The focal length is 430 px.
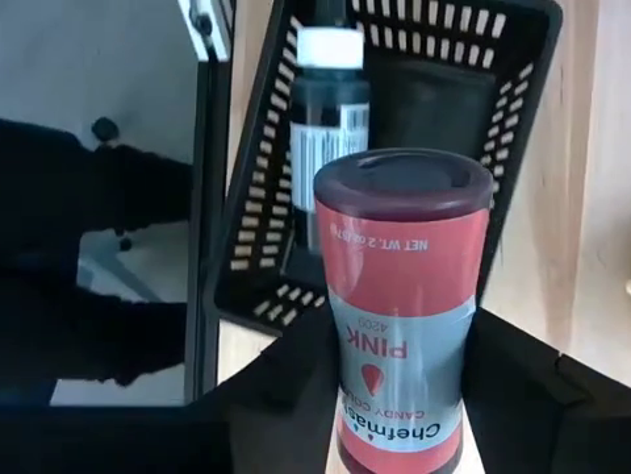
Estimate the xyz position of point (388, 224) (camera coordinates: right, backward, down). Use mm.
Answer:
(12, -70, -2)

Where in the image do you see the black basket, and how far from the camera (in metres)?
(513,79), 0.181 metres

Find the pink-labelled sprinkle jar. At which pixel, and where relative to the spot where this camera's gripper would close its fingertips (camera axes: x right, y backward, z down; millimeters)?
(395, 316), offset (-7, 31, -6)

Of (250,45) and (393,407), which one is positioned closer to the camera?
(393,407)

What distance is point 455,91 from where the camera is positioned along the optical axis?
0.681ft

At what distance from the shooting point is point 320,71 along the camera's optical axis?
0.165m

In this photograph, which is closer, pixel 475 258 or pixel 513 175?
pixel 475 258

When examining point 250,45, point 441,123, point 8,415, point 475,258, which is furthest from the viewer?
point 250,45

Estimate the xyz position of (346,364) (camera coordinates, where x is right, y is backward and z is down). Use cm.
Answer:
(0.7, -8.9, 2.7)

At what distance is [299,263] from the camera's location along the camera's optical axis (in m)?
0.230

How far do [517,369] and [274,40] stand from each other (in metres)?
0.153

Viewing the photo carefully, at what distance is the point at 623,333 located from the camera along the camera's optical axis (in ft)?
0.620

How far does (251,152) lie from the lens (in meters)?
0.179

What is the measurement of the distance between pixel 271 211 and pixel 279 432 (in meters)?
0.158

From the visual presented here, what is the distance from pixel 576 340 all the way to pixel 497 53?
0.142 meters

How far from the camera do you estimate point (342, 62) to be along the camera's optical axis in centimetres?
16.6

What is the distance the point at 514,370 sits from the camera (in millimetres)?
67

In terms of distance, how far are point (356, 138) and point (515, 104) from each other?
0.068 metres

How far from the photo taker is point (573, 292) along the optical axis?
19.5cm
